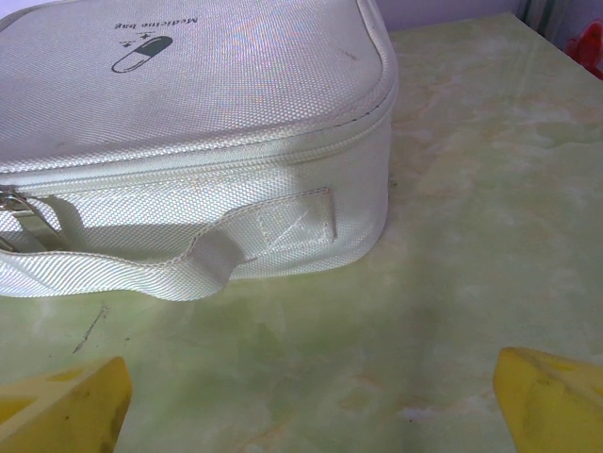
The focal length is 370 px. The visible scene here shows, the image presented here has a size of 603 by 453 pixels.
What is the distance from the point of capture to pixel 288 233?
16.5 centimetres

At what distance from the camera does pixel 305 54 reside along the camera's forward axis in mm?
161

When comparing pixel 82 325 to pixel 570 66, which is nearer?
pixel 82 325

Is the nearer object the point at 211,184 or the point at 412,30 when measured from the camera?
the point at 211,184

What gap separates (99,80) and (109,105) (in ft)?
0.10

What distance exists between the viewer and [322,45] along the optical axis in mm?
164

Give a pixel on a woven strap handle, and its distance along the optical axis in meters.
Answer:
[179,269], 0.145 meters

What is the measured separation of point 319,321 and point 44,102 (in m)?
0.17

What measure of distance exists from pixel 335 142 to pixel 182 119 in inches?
2.43

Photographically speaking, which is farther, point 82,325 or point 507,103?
point 507,103

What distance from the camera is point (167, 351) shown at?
0.585 feet

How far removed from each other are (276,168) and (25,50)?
19.6 cm

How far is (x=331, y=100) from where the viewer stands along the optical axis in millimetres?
133

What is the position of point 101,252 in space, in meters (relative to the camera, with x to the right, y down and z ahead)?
(-0.092, 0.012, 0.165)

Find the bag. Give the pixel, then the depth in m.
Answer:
(189, 142), 0.132 m

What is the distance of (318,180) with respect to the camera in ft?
0.47

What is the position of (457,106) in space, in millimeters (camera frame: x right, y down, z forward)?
(119, -94, 284)

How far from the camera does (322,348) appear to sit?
170mm

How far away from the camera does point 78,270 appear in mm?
155
